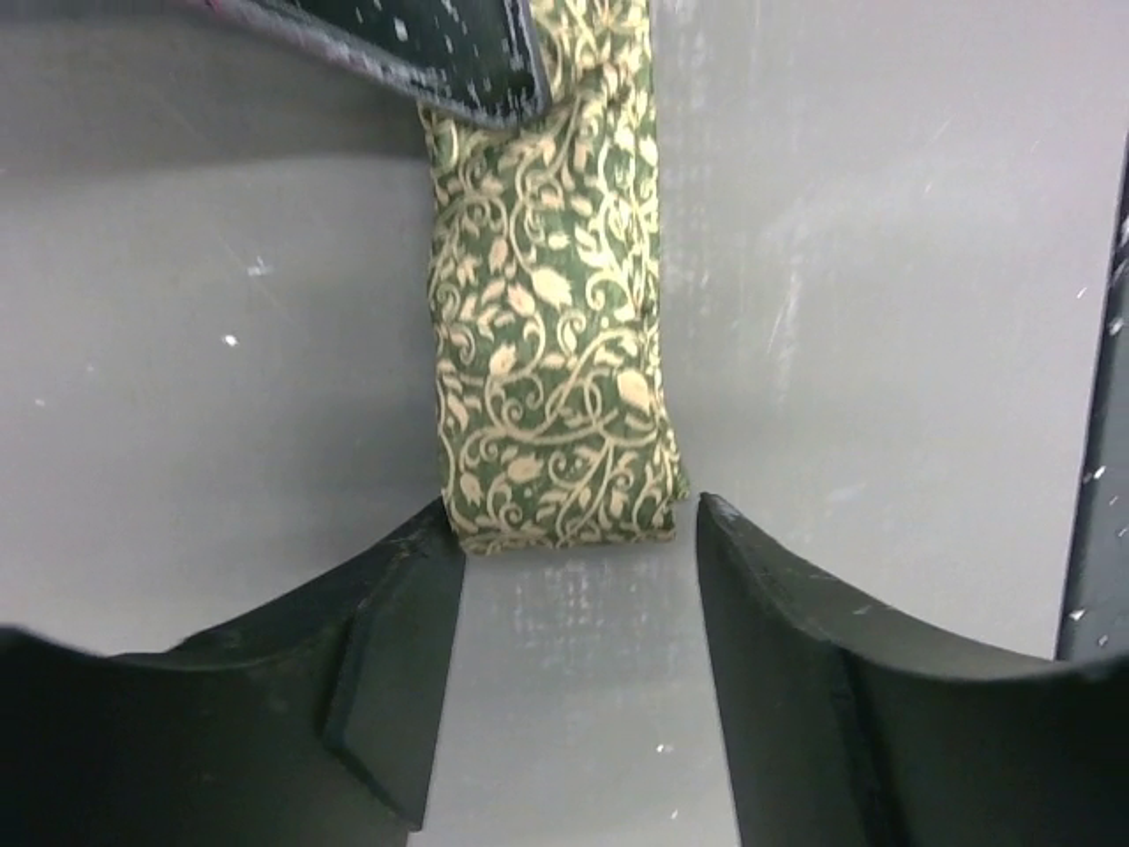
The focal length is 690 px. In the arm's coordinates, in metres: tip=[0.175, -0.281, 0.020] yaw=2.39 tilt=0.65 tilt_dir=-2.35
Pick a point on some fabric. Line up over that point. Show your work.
Fabric: pixel (558, 457)
Where the gripper would land: (577, 513)
Error right in the picture ≈ -0.004 m
Error up in the picture ≈ 0.020 m
Picture right, in the arm's axes = (cos(yaw), sin(yaw)) = (cos(2.39), sin(2.39)) = (-0.731, 0.683)
Picture up, in the arm's axes = (-sin(yaw), cos(yaw)) = (-0.683, -0.731)
Move = error right × picture right + error up × picture up = -0.004 × (-0.731, 0.683) + 0.020 × (-0.683, -0.731) = (-0.011, -0.017) m
Target = tip + move = (0.175, -0.281) + (-0.011, -0.017) = (0.164, -0.298) m
Distance to move = √((-0.011)² + (-0.017)²) = 0.02025 m
Lined up before the move (within 0.02 m)? 0.02025 ≥ 0.02, so no
